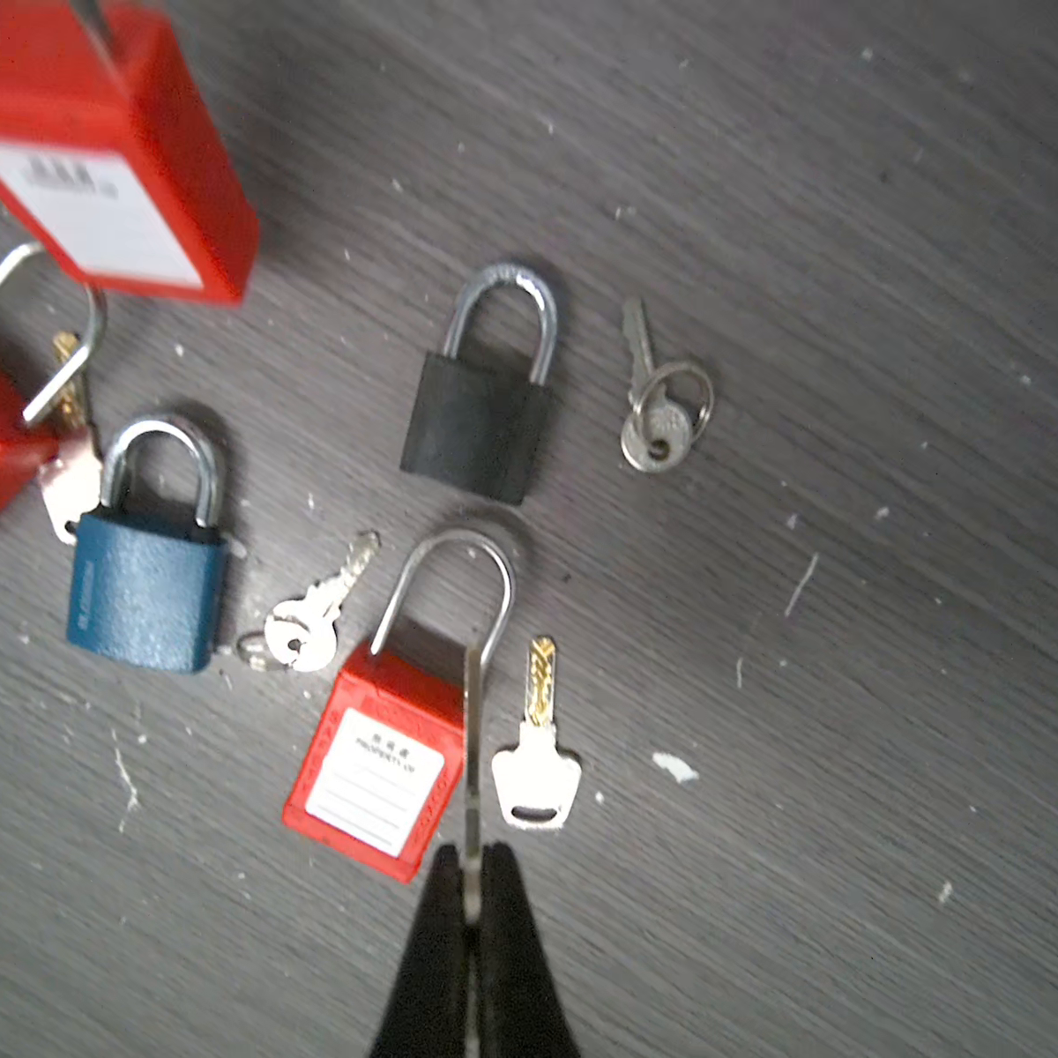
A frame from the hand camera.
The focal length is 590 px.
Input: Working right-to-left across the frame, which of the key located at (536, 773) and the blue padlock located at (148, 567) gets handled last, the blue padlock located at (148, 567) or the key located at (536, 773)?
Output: The blue padlock
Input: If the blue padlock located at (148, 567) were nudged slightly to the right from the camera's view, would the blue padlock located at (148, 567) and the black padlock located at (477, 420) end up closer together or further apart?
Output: Closer together
